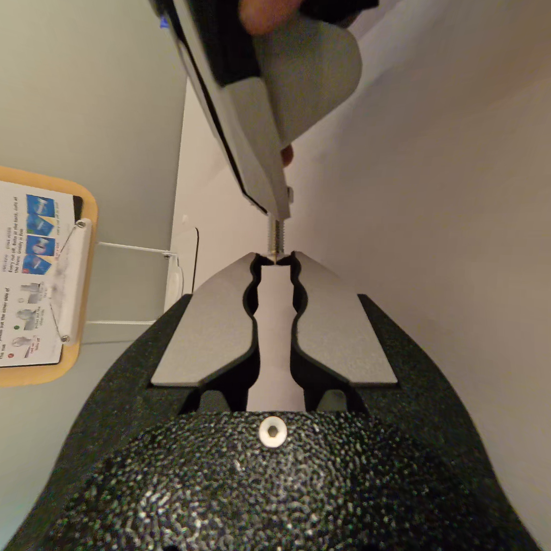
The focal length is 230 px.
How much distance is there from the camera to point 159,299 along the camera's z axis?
0.536 m

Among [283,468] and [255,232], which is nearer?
[283,468]

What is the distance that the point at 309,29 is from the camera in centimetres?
7.9

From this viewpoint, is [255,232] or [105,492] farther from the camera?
[255,232]

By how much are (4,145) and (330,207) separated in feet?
1.933

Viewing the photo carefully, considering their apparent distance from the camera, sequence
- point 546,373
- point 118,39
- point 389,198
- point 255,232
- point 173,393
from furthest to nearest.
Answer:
point 118,39 > point 255,232 > point 389,198 > point 546,373 > point 173,393

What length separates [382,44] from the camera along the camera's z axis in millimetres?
150

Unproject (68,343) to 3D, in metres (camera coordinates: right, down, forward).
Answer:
(-0.333, 0.110, 0.372)

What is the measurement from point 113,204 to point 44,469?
0.507m

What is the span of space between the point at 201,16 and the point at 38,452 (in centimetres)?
65.3

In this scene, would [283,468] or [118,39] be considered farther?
[118,39]

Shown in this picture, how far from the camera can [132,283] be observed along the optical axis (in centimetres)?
50.6

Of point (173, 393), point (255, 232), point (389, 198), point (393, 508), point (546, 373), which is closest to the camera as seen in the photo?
point (393, 508)

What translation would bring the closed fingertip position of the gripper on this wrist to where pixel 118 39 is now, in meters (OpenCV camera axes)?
(-0.351, -0.518, 0.373)

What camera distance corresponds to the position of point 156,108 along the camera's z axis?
55.5cm

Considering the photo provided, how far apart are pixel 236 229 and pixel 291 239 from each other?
0.110m

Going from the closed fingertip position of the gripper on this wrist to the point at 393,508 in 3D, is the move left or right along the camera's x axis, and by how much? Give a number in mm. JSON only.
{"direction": "right", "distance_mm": 21}

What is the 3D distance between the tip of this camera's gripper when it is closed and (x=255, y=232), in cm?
11.5

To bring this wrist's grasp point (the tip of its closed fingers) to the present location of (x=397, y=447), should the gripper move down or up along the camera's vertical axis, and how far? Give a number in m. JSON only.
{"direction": "down", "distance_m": 0.046}

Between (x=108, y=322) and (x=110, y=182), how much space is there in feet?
0.967

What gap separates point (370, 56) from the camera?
0.512 feet

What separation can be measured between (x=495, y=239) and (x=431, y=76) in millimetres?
95

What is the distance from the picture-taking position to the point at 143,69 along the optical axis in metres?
0.545

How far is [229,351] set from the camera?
0.072 m

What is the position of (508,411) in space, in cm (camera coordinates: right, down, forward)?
(8.9, 5.2, 8.8)

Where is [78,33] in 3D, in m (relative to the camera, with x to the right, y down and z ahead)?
(-0.404, -0.497, 0.474)

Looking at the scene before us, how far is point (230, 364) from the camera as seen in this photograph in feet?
0.221
